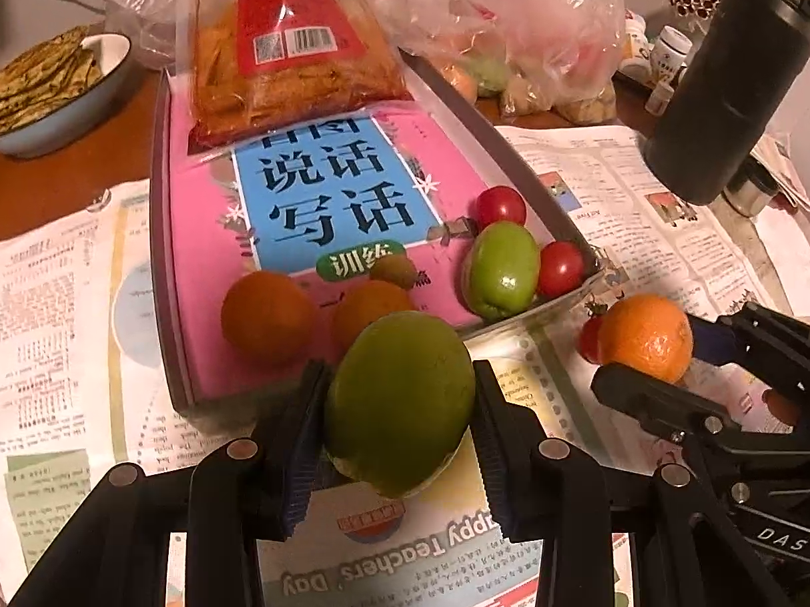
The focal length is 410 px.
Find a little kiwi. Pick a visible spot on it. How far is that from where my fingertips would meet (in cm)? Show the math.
Where the fingertips would meet: at (402, 371), depth ~ 13.1 cm
Little kiwi: at (395, 269), depth ~ 20.5 cm
Ahead = object depth - fingertip depth = 20.5 - 13.1 = 7.4 cm
Right of the fingertips ~ -0.4 cm
Down from the fingertips ~ -3.2 cm
Distance = sqrt(ahead**2 + right**2 + down**2) = sqrt(7.4**2 + (-0.4)**2 + (-3.2)**2) = 8.1 cm
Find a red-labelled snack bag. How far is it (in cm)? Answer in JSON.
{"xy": [283, 23], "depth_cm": 24.4}
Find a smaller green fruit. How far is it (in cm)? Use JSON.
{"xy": [501, 269], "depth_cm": 19.2}
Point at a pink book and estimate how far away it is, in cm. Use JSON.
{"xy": [337, 203], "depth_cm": 25.1}
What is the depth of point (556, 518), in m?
0.059
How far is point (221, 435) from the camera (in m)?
0.168
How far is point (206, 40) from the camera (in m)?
0.254
